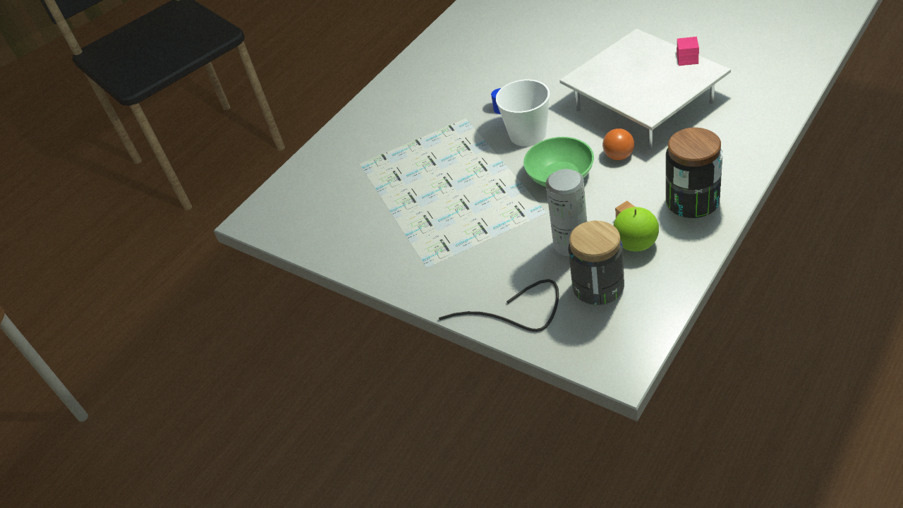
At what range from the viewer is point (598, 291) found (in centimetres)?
122.7

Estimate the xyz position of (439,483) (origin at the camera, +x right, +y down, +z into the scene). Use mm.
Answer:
(-27, 538, 2087)

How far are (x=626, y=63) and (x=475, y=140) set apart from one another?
0.29 meters

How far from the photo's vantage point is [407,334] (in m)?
2.42

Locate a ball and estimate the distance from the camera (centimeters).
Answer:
(618,144), 142.0 centimeters

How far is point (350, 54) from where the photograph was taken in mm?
3429

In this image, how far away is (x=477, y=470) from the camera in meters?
2.09

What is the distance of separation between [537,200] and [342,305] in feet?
3.99

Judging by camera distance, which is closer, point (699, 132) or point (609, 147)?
point (699, 132)

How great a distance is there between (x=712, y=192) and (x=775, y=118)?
0.845 ft

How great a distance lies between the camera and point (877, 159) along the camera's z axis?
8.429 feet

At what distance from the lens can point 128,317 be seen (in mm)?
2642

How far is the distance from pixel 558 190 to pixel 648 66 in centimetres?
40.0

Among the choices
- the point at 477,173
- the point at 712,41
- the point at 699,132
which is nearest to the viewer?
the point at 699,132

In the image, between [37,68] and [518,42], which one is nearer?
[518,42]

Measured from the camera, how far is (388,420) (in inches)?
87.91

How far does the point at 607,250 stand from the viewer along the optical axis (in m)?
1.18

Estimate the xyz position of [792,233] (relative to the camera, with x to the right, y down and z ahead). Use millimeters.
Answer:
(931, -55, 2431)
